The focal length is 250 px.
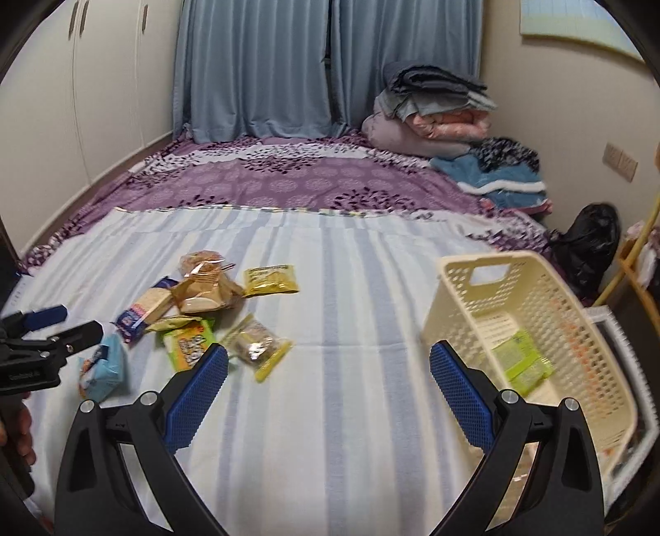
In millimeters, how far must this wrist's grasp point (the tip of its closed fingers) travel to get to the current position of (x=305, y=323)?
181

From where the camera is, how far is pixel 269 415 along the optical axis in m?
0.214

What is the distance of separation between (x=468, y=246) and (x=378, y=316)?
1.098ft

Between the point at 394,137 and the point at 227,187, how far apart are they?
86.2 cm

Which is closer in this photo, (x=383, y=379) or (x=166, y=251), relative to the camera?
(x=383, y=379)

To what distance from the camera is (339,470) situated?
175 millimetres

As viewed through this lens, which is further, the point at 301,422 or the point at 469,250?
the point at 469,250

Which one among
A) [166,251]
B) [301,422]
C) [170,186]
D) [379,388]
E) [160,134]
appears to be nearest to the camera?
[301,422]

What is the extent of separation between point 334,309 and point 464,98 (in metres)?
1.226

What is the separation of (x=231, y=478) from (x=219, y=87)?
1610 mm

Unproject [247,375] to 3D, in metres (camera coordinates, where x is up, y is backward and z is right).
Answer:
(-0.111, -0.246, -0.087)

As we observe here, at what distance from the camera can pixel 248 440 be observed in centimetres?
19.2

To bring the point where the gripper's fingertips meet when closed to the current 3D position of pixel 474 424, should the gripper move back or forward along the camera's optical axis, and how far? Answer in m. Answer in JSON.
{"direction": "back", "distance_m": 0.066}

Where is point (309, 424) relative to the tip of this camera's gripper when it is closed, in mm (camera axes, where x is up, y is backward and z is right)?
(-109, -82, -19)

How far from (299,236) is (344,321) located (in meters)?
0.224

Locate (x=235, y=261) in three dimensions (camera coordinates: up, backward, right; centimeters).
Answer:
(1.6, -39.3, -15.2)

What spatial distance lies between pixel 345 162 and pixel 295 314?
0.901 meters

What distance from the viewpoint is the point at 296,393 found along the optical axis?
23.5cm

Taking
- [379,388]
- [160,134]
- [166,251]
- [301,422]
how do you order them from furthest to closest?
1. [160,134]
2. [166,251]
3. [379,388]
4. [301,422]

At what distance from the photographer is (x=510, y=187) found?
2.833ft

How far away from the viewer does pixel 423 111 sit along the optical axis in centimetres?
97.9

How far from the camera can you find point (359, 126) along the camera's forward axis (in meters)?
1.375

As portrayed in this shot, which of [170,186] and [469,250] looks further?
[170,186]

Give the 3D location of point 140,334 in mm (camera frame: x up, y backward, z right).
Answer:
(-84, -263, -252)

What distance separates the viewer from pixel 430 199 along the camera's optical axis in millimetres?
831

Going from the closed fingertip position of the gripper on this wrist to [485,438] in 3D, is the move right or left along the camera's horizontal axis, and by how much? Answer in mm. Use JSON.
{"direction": "right", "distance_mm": 48}

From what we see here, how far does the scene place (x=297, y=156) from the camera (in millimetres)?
1052
